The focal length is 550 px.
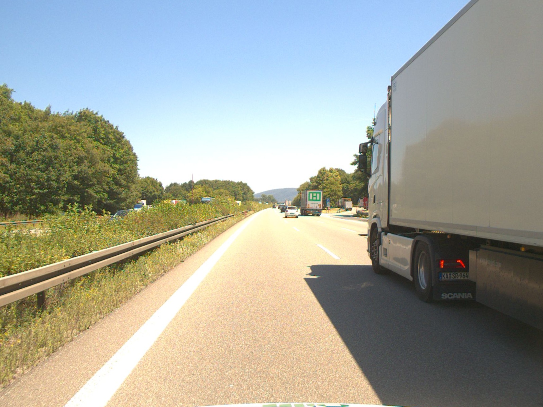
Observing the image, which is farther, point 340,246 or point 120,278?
point 340,246

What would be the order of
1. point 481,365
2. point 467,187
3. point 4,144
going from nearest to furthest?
point 481,365, point 467,187, point 4,144

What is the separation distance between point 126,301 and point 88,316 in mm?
1297

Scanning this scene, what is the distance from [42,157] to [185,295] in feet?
206

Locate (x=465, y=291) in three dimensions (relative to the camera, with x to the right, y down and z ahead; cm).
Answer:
(260, 112, 732)

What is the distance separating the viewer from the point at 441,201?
811 cm

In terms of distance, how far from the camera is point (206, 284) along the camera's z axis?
34.6ft

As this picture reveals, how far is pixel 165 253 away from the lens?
1483 centimetres

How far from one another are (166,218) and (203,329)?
12704 mm

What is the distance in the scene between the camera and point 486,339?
641 centimetres

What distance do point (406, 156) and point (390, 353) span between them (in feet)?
15.9

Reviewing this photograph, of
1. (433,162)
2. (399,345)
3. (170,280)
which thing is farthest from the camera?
(170,280)

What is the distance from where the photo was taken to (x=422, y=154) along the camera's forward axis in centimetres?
905

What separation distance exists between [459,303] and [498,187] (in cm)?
204

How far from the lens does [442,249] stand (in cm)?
823

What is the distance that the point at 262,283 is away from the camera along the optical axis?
1077 centimetres

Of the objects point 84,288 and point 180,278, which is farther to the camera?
point 180,278

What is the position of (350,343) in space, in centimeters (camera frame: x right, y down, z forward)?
(89, 150, 619)

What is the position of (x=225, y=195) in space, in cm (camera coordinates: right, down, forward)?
(-461, -81, 5495)

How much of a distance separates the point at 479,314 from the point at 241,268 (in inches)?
274

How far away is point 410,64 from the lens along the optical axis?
983cm

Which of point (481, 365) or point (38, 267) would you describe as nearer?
point (481, 365)

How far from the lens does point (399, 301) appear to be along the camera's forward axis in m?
8.88
